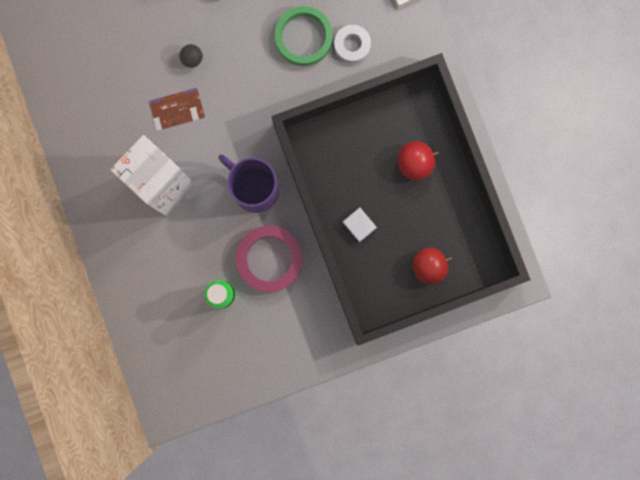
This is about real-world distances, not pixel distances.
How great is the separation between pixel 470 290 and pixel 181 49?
636 millimetres

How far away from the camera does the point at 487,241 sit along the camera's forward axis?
5.569 feet

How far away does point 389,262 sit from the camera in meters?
1.694

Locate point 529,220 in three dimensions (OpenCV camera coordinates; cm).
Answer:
(51.3, -4.8, 245.1)

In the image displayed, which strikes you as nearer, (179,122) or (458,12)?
(179,122)

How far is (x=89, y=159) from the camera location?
1.704m

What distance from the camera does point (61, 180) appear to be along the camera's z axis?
170.2 centimetres

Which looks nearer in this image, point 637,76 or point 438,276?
point 438,276

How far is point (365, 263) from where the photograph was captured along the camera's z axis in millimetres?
1693

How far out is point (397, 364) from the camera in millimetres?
2426

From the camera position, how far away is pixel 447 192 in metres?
1.702

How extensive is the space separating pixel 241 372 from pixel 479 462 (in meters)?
0.947

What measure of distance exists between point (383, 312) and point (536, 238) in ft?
2.883

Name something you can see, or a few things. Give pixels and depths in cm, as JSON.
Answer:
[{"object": "ball", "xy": [191, 56], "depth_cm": 167.8}, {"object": "box", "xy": [153, 176], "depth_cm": 149.5}]

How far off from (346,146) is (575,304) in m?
0.985

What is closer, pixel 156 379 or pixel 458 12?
pixel 156 379

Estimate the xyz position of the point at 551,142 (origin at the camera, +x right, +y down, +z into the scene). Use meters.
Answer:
(0.570, -0.240, 2.464)

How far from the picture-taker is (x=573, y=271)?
8.018 feet
